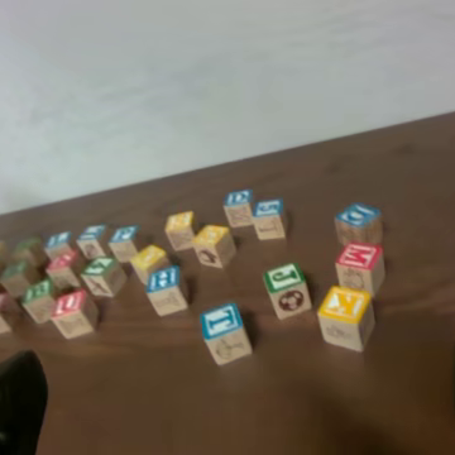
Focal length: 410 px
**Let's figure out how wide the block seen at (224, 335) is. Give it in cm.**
3.0 centimetres

